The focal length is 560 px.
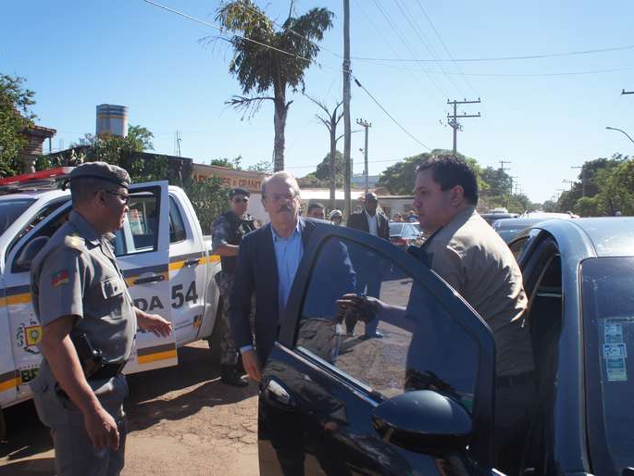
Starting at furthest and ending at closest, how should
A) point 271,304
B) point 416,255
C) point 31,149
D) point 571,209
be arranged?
point 571,209, point 31,149, point 271,304, point 416,255

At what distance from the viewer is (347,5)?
19.1 metres

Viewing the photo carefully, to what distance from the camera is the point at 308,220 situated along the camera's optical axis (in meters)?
3.02

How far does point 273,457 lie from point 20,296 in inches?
98.5

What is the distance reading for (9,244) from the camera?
3.91 metres

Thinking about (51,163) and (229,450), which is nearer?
(229,450)

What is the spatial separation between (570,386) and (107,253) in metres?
1.84

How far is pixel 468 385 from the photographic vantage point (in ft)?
5.09

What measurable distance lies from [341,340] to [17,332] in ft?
8.85

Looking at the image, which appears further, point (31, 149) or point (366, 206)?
point (31, 149)

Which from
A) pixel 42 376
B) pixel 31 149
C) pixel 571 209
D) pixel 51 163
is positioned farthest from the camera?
pixel 571 209

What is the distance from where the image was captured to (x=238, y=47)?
705 inches

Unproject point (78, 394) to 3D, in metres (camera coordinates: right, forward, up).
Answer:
(-0.87, 2.04, -0.57)

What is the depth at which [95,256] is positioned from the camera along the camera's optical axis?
226cm

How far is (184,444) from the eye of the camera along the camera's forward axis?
4184 millimetres

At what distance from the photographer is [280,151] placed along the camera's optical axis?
60.5 ft

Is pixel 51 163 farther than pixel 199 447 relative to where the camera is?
Yes

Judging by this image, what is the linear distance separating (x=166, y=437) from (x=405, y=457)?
3.21m

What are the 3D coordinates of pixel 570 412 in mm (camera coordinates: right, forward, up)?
(694, 1533, -477)

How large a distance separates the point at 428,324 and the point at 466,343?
0.14 metres

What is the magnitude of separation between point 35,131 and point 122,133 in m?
3.22

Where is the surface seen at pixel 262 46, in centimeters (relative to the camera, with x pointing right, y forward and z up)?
(-172, 1770, 602)

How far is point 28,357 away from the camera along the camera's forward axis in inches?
148
